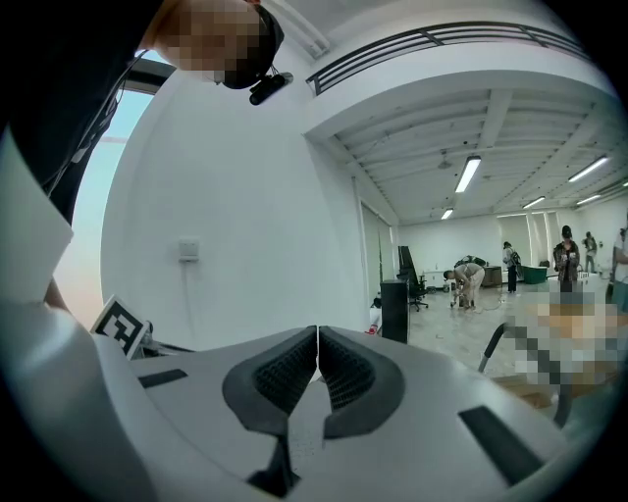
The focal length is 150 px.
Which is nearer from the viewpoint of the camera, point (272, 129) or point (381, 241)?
point (272, 129)

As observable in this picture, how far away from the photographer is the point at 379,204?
3279 millimetres

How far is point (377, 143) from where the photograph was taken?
5.078 ft

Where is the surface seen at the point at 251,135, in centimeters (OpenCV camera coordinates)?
(-43.9, -77.0, 76.5)

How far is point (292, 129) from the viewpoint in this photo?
3.538ft

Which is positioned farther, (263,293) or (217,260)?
(263,293)

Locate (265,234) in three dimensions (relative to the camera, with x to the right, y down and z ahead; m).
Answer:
(-0.315, -0.110, 0.837)

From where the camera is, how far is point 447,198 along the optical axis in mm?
3049

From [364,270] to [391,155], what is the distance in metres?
1.729

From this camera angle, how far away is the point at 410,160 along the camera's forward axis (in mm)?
1851

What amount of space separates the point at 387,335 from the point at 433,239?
4059mm

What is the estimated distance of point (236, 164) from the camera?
0.699 m

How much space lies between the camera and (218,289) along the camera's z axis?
1.967 feet

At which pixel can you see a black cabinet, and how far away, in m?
[395,308], 2.009 m

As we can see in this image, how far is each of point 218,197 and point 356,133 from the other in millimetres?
1706

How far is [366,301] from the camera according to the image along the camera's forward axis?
6.633 ft

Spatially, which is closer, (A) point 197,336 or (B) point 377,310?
(A) point 197,336

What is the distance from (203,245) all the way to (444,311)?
4486 millimetres
